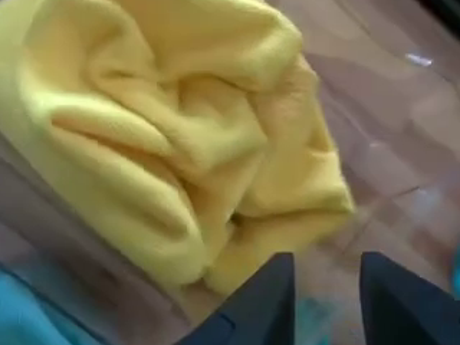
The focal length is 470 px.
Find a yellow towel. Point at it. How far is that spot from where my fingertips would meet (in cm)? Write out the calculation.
Where the fingertips would meet: at (334, 273), depth: about 10.9 cm
Yellow towel: at (167, 120), depth: about 23.5 cm
Ahead = object depth - fingertip depth = 23.5 - 10.9 = 12.6 cm
Right of the fingertips: about -7.2 cm
Down from the fingertips: about -5.6 cm
Distance = sqrt(ahead^2 + right^2 + down^2) = sqrt(12.6^2 + (-7.2)^2 + (-5.6)^2) = 15.6 cm
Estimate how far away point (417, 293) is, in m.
0.082
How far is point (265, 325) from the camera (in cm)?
7.0
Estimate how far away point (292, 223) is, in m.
0.263
